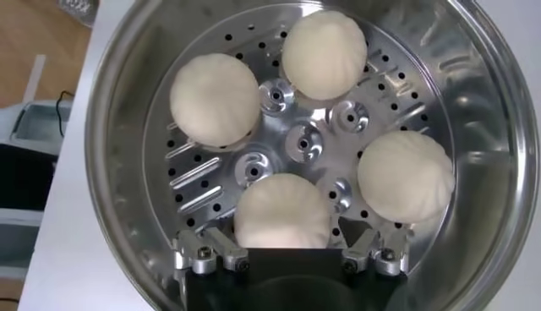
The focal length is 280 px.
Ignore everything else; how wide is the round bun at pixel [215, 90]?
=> 7.1 cm.
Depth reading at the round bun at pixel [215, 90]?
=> 21.5 cm.
